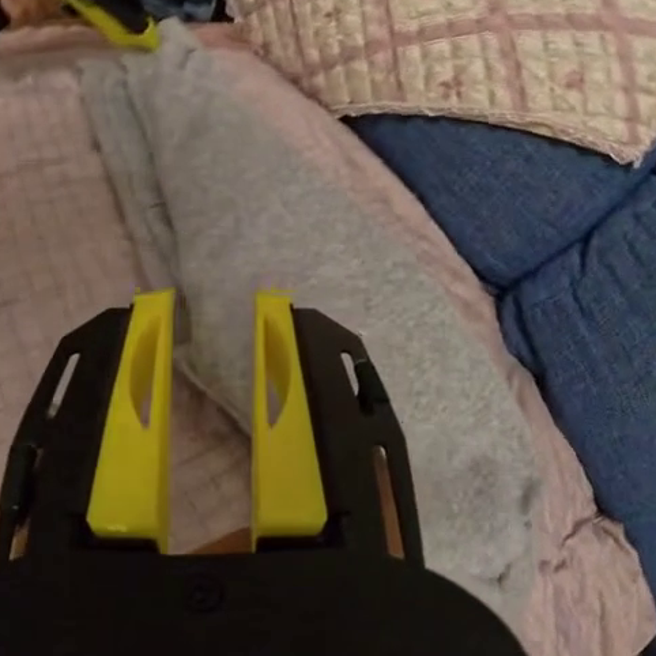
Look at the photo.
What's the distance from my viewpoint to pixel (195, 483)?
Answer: 28.2 cm.
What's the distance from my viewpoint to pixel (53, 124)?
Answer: 39.5 cm.
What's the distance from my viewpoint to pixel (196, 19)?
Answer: 72.1 cm.
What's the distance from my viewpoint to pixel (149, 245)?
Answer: 38.0 cm.
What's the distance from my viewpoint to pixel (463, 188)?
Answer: 68.4 cm.
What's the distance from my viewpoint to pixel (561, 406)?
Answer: 64.6 cm.
